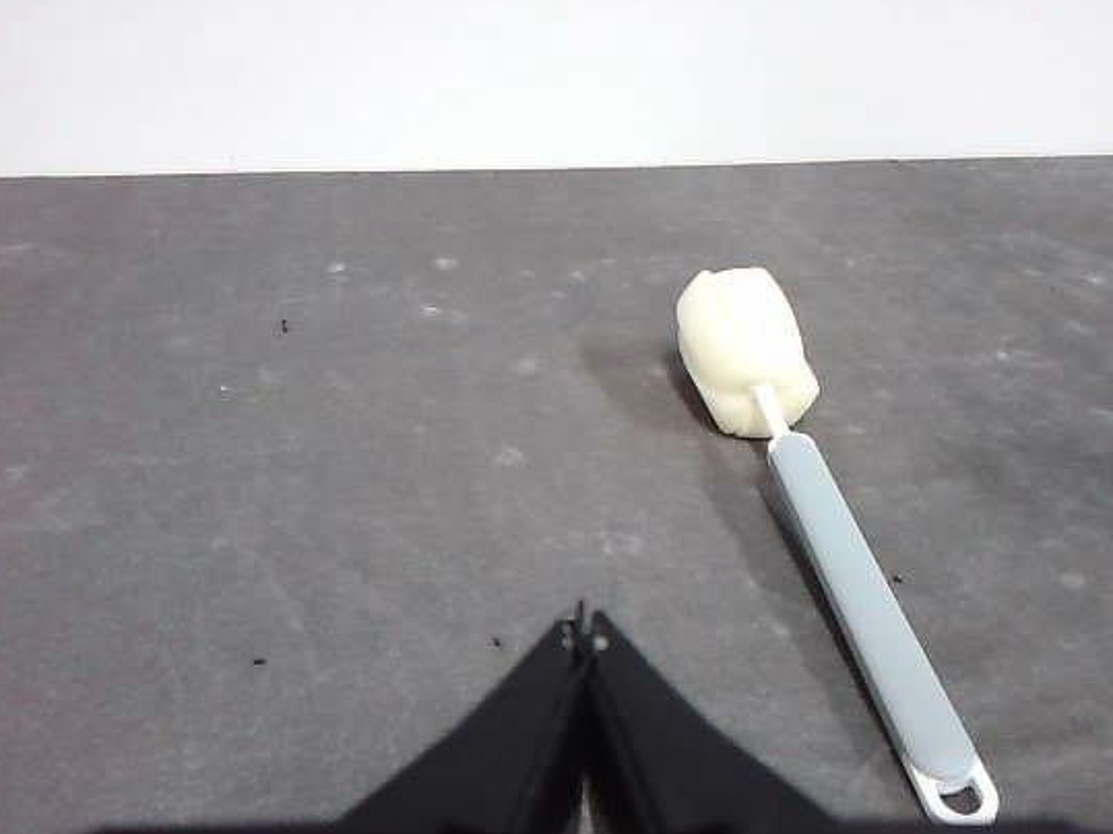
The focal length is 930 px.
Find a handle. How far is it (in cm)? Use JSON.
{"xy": [942, 762], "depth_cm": 25.6}
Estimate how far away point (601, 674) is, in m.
0.11
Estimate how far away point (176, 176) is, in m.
0.69
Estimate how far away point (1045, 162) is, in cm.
85.6
